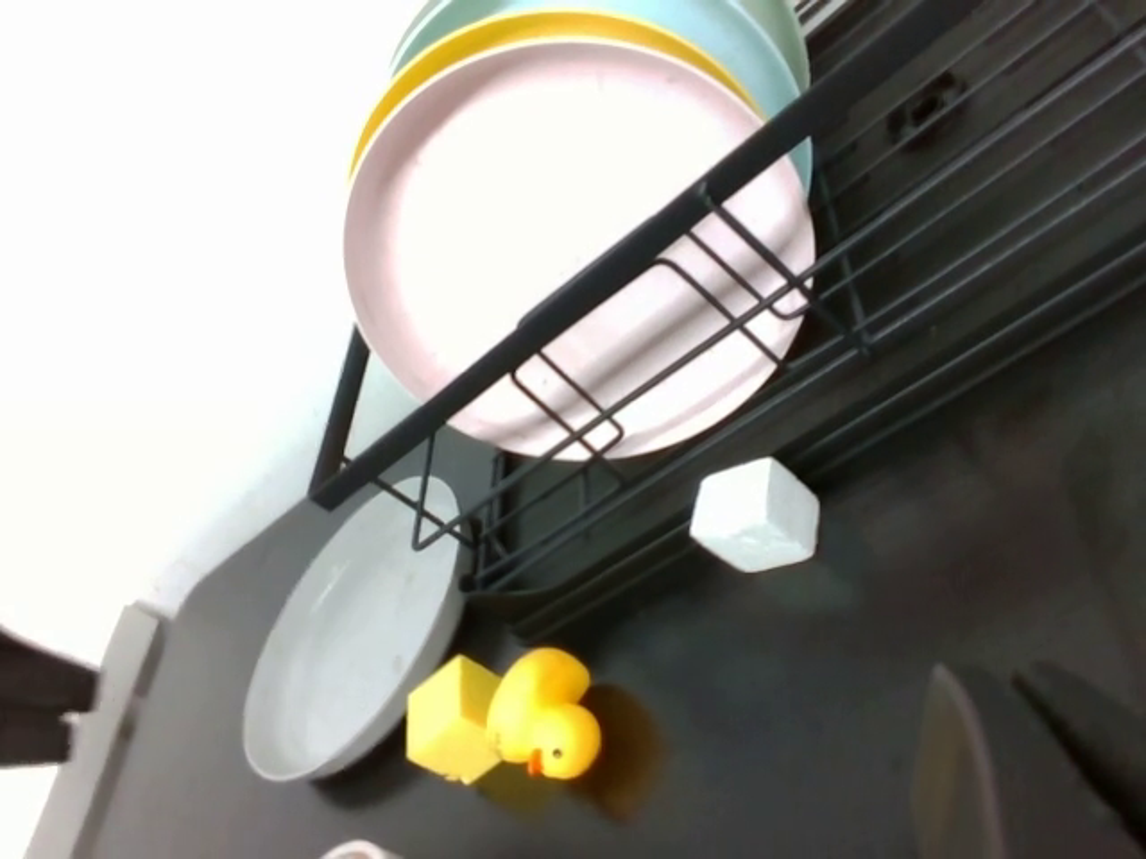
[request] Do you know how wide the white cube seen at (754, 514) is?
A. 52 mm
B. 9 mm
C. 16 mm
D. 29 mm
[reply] A.
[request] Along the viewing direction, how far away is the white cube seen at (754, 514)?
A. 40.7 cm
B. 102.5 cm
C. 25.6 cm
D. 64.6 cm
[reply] A.
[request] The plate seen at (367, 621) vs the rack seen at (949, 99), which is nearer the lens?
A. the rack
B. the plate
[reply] A.
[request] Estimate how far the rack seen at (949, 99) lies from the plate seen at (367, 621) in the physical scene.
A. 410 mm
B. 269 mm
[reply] A.
